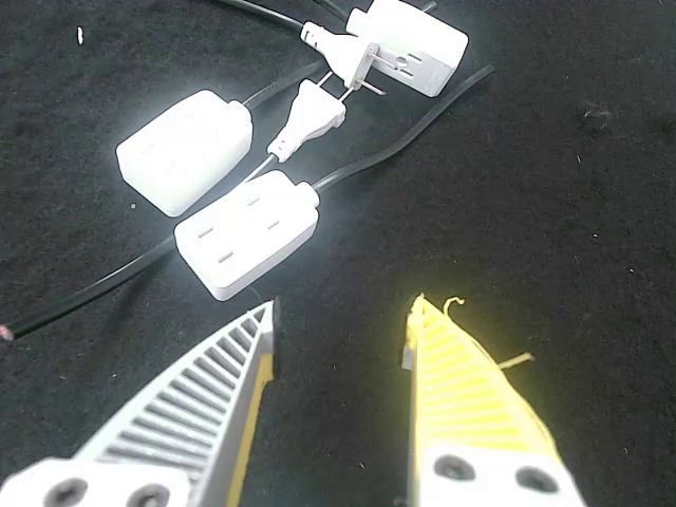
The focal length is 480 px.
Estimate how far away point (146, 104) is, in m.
0.209
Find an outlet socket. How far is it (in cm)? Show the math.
Pixel: (246, 235)
Endpoints: (191, 269), (313, 188)
Span in pixels = √((313 − 191)² + (269 − 188)²) = 146 px
Real span ≈ 5.7 cm
Distance from the camera = focal length × real span / span in pixels = 480 × 5.7 / 146 = 18.7 cm
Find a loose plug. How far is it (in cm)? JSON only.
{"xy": [307, 111], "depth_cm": 21.1}
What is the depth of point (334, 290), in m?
0.192
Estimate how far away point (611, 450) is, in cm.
18.8
